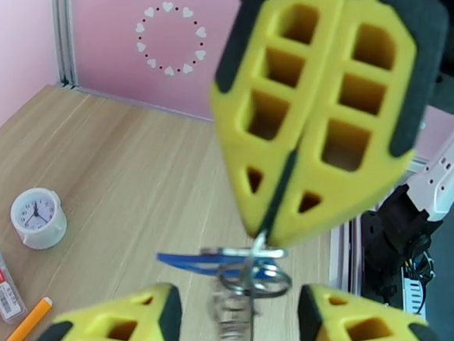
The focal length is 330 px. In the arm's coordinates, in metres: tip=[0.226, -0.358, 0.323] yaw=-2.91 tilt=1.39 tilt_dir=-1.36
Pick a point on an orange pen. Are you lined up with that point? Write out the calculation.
Orange pen: at (22, 330)
Spot straight below the gripper: (247, 297)
Offset right in the picture ≈ -0.241 m
Offset up in the picture ≈ 0.028 m (measured in the arm's xy plane; from this camera angle, the point appears below the landing spot)
Picture right, in the arm's axes = (cos(yaw), sin(yaw)) = (cos(-2.91), sin(-2.91)) = (-0.973, -0.230)
Picture up, in the arm's axes = (-sin(yaw), cos(yaw)) = (0.230, -0.973)
Move = offset right × picture right + offset up × picture up = -0.241 × (-0.973, -0.230) + 0.028 × (0.230, -0.973) = (0.241, 0.028) m
Goal = tip + move = (0.226, -0.358) + (0.241, 0.028) = (0.467, -0.330) m
Distance to move = √(0.241² + 0.028²) = 0.243 m
Lined up (within 0.02 m)? 0.243 ≥ 0.02, so no
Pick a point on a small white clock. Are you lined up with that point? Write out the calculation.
Small white clock: at (37, 216)
Spot straight below the gripper: (247, 297)
Offset right in the picture ≈ -0.265 m
Offset up in the picture ≈ 0.202 m
Picture right, in the arm's axes = (cos(yaw), sin(yaw)) = (cos(-2.91), sin(-2.91)) = (-0.973, -0.230)
Picture up, in the arm's axes = (-sin(yaw), cos(yaw)) = (0.230, -0.973)
Move = offset right × picture right + offset up × picture up = -0.265 × (-0.973, -0.230) + 0.202 × (0.230, -0.973) = (0.304, -0.136) m
Goal = tip + move = (0.226, -0.358) + (0.304, -0.136) = (0.530, -0.494) m
Distance to move = √(0.304² + (-0.136)²) = 0.333 m
Lined up (within 0.02 m)? 0.333 ≥ 0.02, so no
